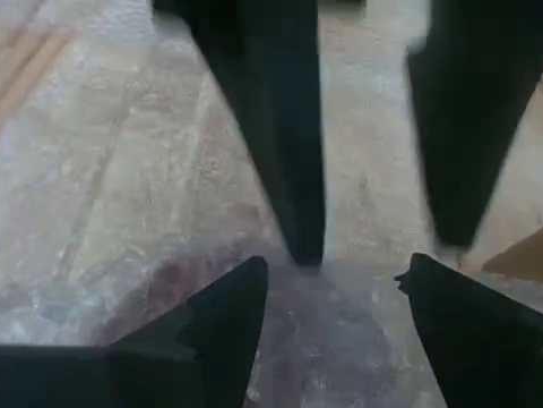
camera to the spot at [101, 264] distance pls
211 mm
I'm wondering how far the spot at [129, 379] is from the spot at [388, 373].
195 mm
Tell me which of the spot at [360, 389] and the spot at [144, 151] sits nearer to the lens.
The spot at [360, 389]
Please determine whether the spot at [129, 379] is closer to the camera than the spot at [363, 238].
Yes
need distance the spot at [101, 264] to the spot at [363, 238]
163 mm
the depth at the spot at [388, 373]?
199 mm
